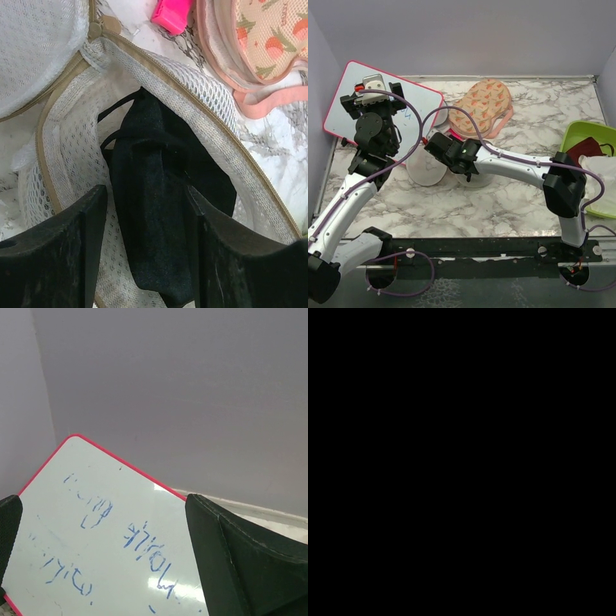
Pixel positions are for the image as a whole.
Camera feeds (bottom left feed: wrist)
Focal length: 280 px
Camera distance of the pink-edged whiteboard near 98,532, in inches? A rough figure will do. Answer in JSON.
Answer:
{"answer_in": 17}
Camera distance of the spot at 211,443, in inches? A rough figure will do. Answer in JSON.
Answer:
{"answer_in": 24}
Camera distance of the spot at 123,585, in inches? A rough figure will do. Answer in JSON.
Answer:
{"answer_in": 15}
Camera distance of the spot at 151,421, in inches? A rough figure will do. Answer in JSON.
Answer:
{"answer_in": 24}
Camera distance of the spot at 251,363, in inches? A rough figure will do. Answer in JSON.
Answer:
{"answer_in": 19}
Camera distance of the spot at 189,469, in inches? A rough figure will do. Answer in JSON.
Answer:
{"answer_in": 26}
